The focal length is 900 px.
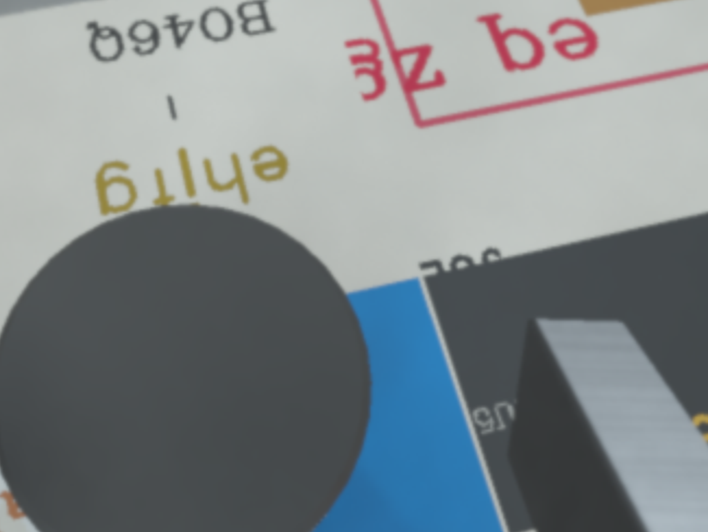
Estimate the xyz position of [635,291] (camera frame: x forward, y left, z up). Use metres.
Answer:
(0.237, -0.070, -0.006)

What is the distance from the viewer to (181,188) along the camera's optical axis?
23.2 cm

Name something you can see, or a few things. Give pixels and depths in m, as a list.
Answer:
- cylinder (181, 400): 0.127 m

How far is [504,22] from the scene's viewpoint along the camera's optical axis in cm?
26.3

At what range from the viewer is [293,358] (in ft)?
0.430

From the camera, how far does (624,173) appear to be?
0.249 m

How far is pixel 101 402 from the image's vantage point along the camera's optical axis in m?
0.126

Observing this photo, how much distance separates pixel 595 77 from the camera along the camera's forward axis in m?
0.259

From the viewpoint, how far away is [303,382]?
5.12 inches

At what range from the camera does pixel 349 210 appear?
235 millimetres
